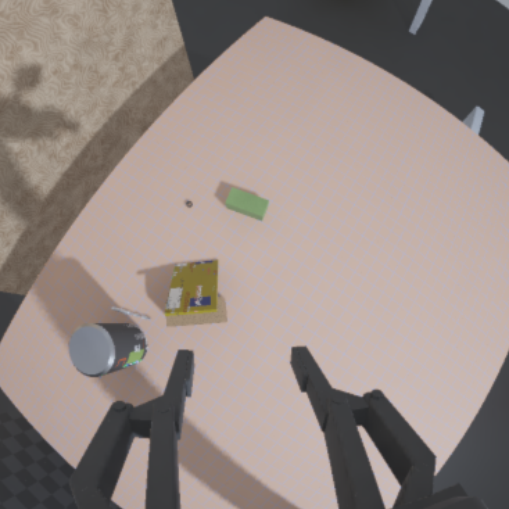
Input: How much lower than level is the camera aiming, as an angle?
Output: 78°
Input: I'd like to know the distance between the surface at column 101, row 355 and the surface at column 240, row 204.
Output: 28.0 cm
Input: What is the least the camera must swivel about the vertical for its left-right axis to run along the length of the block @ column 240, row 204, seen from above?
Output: 22°
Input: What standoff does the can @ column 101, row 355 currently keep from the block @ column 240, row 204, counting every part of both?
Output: 22.6 cm
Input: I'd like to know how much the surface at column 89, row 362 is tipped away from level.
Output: 0°
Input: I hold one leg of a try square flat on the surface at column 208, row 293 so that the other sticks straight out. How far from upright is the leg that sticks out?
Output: 43°
